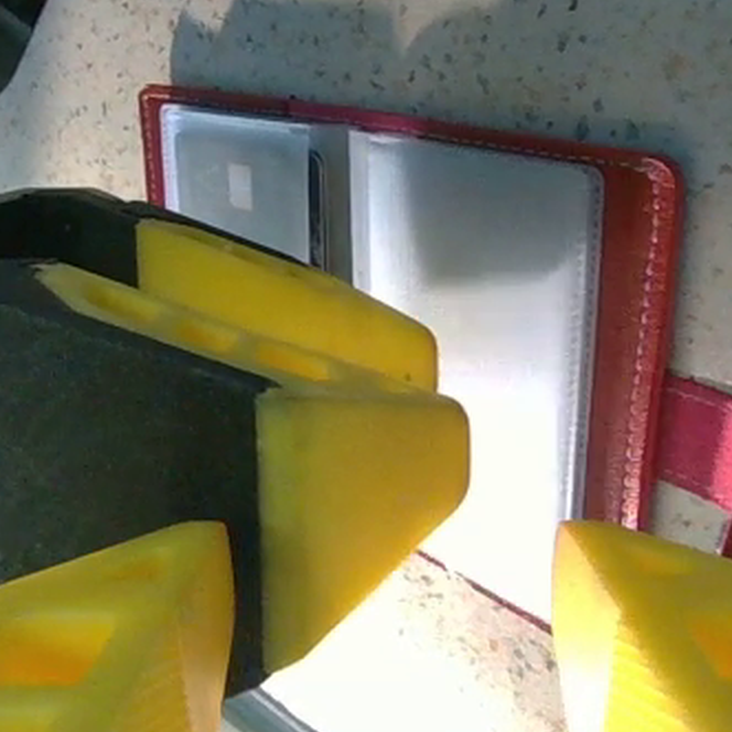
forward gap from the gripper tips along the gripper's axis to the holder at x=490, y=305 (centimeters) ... 8.2
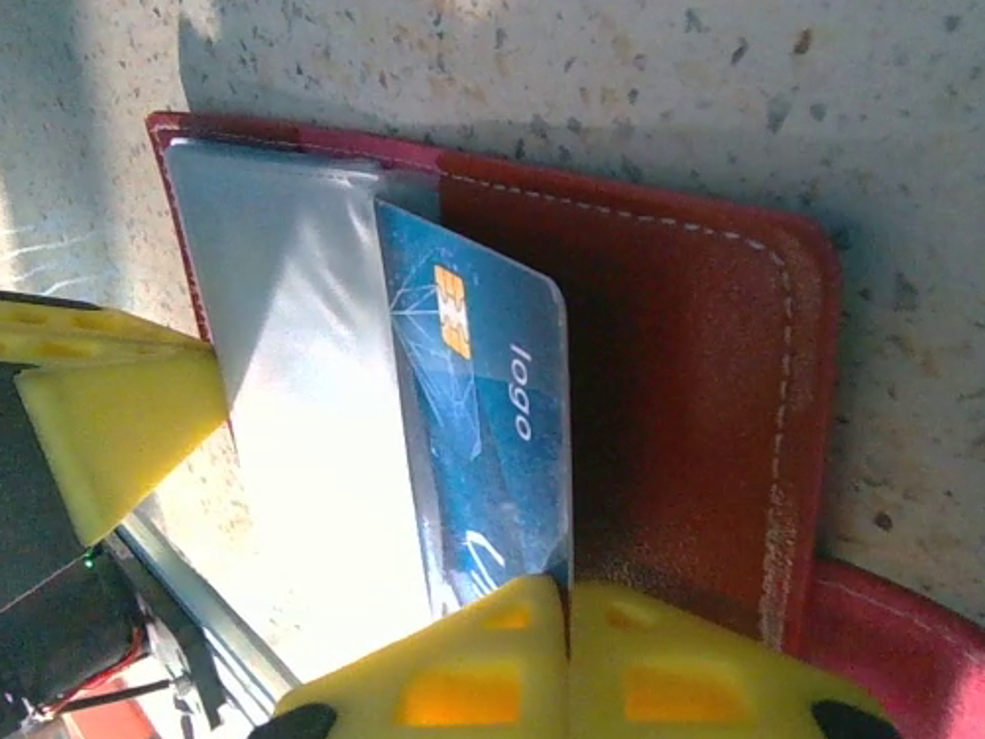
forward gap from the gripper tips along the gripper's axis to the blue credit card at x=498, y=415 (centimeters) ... 1.4
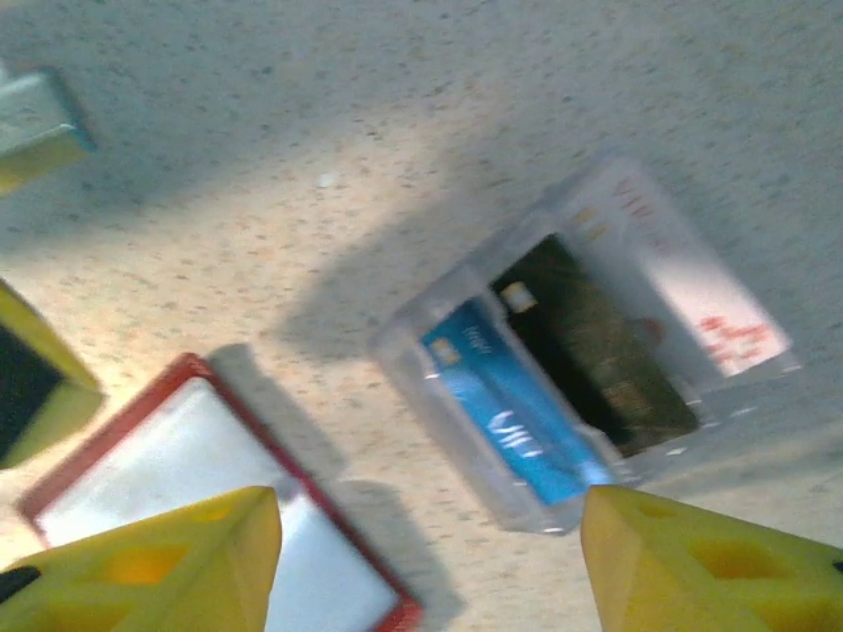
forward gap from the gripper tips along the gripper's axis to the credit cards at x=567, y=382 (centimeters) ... 10.2
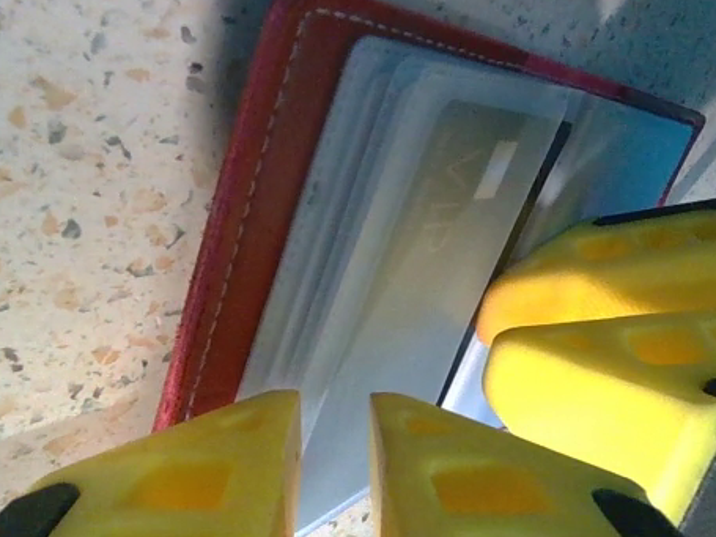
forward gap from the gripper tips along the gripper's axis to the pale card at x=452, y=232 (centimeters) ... 3.3
